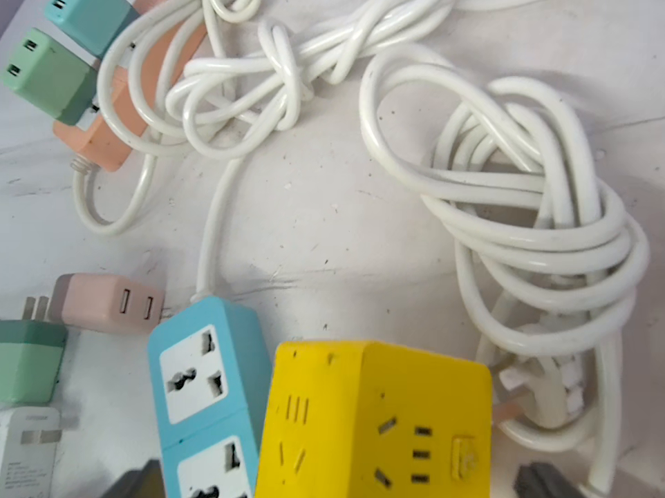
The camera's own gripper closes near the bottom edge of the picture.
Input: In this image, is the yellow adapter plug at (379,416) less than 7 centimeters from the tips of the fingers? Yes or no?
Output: Yes.
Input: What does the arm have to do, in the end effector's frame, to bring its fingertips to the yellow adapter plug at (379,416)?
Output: 1.3 centimeters to the right; 2.2 centimeters down; 3.8 centimeters forward.
